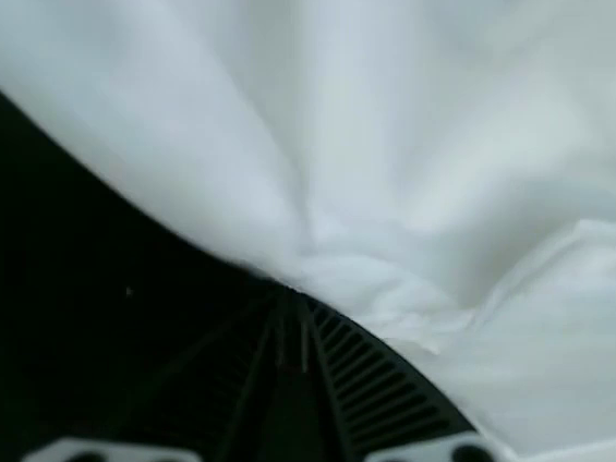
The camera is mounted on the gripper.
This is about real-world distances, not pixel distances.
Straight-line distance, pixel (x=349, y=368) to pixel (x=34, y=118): 10.0 cm.
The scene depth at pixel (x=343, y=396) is 9.4 cm.
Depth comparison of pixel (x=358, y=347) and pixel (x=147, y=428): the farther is pixel (x=358, y=347).
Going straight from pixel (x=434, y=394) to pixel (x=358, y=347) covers 2.0 cm.
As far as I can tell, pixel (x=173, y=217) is 14.1 cm from the camera.
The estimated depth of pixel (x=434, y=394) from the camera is 9.3 cm.
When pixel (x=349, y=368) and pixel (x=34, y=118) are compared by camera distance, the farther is pixel (x=34, y=118).
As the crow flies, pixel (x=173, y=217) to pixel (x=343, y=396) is 7.4 cm.
